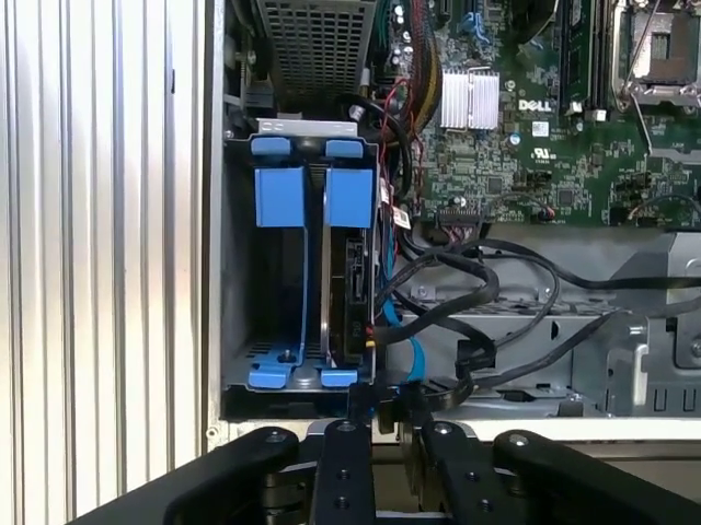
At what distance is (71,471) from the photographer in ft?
1.101

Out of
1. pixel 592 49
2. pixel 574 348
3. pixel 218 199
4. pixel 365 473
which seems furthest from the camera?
pixel 592 49

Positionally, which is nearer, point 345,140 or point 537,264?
point 345,140

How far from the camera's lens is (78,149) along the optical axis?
1.088 ft

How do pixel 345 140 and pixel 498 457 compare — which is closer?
pixel 498 457

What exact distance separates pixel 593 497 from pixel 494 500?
21mm

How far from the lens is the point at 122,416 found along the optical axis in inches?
13.32

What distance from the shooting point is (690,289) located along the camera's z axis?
26.2 centimetres

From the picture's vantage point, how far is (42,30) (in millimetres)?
328

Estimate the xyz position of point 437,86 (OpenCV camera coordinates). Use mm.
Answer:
(55, -114, 270)

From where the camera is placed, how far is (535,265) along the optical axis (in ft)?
1.161

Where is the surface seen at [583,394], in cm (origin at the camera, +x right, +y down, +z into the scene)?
(13.7, 7.4, 25.2)

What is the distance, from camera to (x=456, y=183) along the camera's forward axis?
336mm

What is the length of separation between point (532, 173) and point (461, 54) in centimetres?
10.8

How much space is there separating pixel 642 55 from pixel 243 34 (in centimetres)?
31.9

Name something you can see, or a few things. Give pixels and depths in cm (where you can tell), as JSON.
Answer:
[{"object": "disk", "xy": [353, 296], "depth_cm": 20.2}, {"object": "black wire", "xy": [456, 304]}, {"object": "blue wire", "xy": [415, 353]}]

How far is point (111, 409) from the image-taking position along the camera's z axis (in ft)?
1.107

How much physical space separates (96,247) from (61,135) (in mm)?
91
